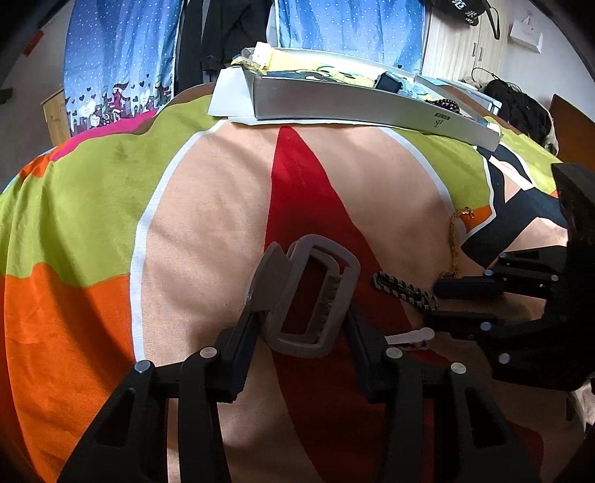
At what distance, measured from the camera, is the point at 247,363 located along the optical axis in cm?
8.2

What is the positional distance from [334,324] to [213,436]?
76mm

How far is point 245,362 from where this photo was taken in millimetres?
81

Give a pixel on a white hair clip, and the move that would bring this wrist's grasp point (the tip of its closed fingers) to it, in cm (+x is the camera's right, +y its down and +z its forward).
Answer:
(409, 338), offset (7.4, 2.4, 0.0)

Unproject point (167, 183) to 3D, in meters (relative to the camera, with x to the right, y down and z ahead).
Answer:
(-0.085, -0.043, 0.126)

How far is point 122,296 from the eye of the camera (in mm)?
103

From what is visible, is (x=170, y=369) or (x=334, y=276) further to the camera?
(x=334, y=276)

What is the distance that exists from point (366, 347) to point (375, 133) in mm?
181

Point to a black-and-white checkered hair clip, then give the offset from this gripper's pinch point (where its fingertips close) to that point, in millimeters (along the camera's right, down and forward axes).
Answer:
(405, 294), offset (76, -4, 15)

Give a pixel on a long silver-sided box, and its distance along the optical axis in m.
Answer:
(353, 108), 0.159 m

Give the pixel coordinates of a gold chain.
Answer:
[452,239]

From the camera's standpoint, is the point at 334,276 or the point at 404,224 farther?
the point at 404,224

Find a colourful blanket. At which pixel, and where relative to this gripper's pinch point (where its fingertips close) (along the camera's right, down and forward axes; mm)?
(208, 208), offset (-54, -60, -2)

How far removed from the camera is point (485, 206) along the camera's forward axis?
0.591 feet

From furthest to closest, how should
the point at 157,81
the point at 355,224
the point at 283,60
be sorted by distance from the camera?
1. the point at 157,81
2. the point at 283,60
3. the point at 355,224

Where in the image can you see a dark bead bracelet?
[446,106]

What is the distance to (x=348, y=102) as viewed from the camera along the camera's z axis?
0.153 meters

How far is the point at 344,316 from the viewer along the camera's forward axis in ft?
0.353

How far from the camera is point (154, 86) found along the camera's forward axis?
1.904 feet

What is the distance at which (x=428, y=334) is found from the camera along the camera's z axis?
0.131 m

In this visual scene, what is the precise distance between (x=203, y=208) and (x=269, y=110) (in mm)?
91

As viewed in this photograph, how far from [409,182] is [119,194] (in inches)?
9.19

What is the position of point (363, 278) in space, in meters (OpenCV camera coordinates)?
(0.043, 0.019, 0.148)
